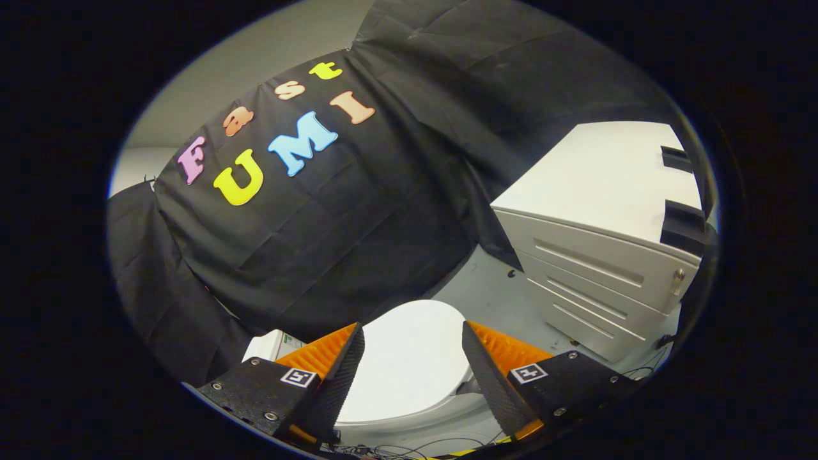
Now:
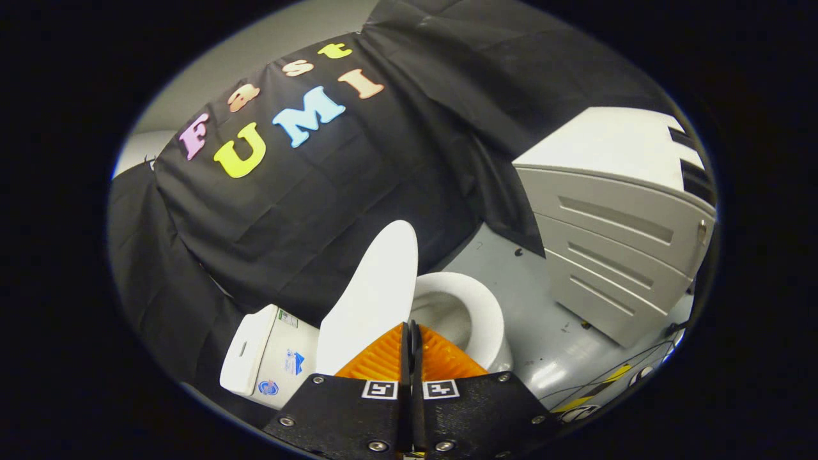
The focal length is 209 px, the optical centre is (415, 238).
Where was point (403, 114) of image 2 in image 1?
[394, 139]
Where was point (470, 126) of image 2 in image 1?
[459, 149]
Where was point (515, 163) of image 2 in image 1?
[494, 204]
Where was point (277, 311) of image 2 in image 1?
[282, 335]
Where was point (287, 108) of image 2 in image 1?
[282, 135]
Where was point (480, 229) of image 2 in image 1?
[474, 251]
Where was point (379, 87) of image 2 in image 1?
[370, 111]
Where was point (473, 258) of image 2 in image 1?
[468, 280]
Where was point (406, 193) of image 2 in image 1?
[401, 220]
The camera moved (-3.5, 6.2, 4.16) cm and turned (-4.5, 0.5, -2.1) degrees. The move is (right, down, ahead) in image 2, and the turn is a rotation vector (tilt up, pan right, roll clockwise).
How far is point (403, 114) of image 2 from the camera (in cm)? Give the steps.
In image 1: (394, 139)
Lens distortion: too large to triangulate
Depth by eye ~ 99.2 cm
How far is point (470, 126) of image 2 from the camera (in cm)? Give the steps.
In image 1: (459, 149)
Lens distortion: too large to triangulate
Depth by eye ~ 89.9 cm
